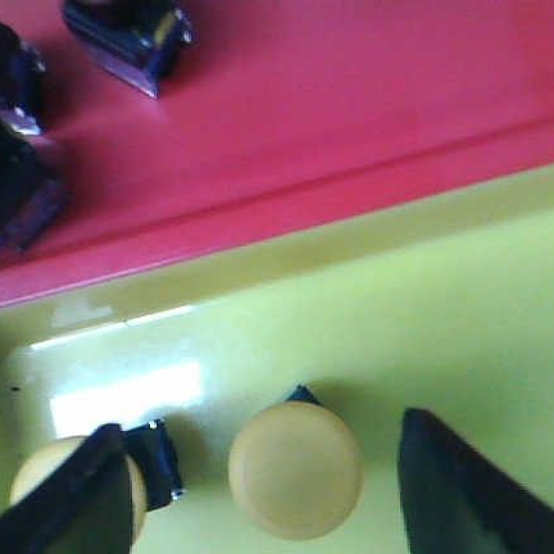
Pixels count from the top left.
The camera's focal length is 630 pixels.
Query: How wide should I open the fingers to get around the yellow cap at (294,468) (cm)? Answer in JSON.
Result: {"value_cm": 3.7}
